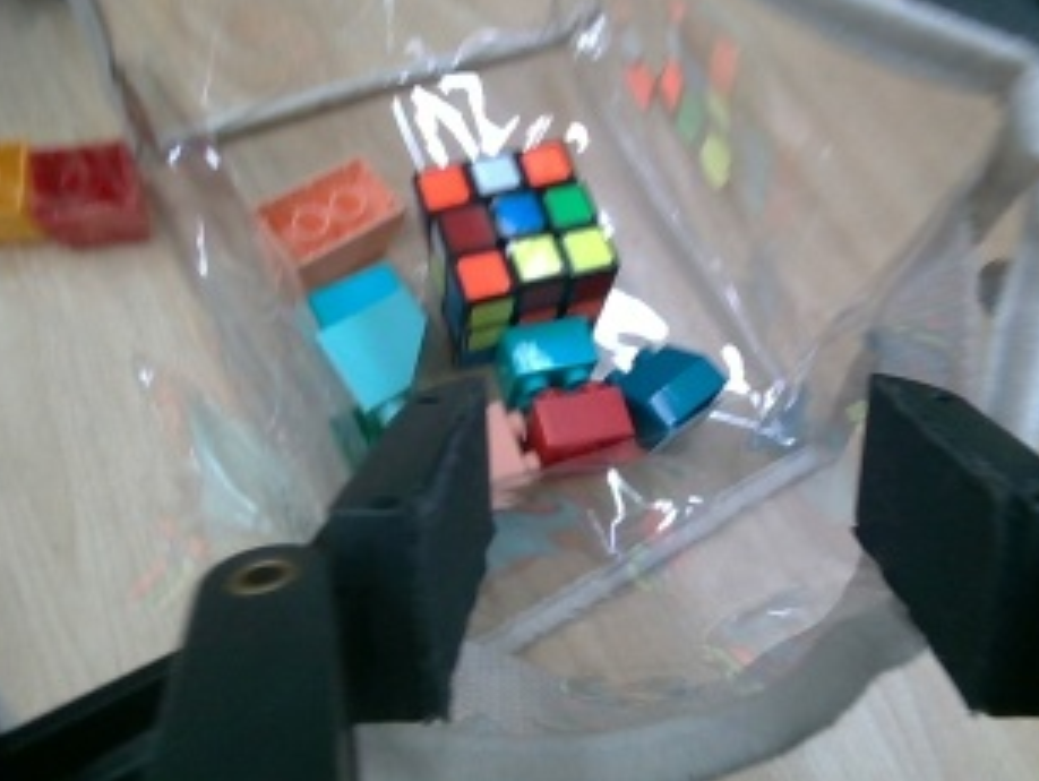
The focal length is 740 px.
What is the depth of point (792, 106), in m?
0.38
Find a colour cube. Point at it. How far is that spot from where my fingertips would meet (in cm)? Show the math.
Where the fingertips would meet: at (671, 434), depth ≈ 11.2 cm
Colour cube: at (521, 249), depth ≈ 24.7 cm
Ahead = object depth − fingertip depth = 24.7 − 11.2 = 13.5 cm
Right of the fingertips ≈ -3.9 cm
Down from the fingertips ≈ -5.2 cm
Total distance = √(ahead² + right² + down²) = √(13.5² + (-3.9)² + (-5.2)²) = 15.0 cm
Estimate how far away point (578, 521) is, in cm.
27.3
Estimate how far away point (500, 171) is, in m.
0.26
